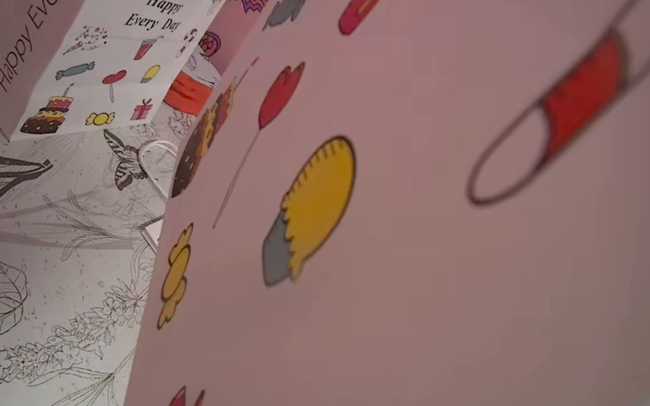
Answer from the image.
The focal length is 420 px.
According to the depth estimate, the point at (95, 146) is 49.3 cm from the camera.
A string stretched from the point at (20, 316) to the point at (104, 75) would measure 24.4 cm.
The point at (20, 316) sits 33.5 cm from the camera.
